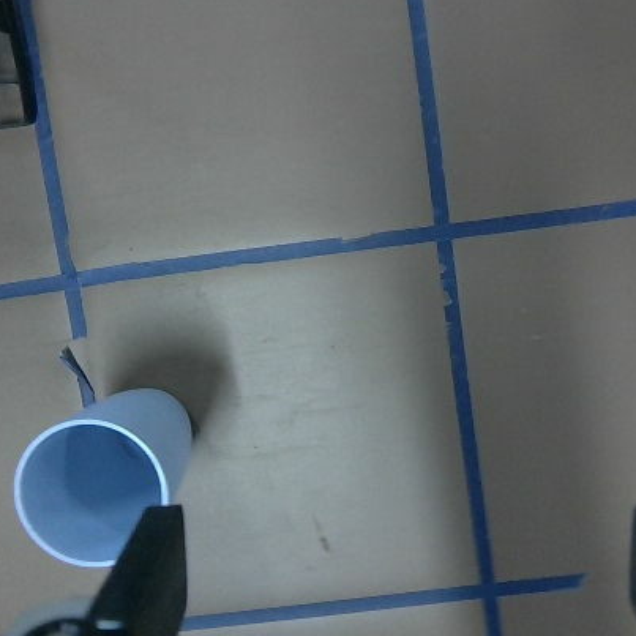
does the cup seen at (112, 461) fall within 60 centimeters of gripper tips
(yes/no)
yes

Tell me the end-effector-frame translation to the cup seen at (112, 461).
left 16.4 centimeters, down 10.5 centimeters, forward 29.4 centimeters

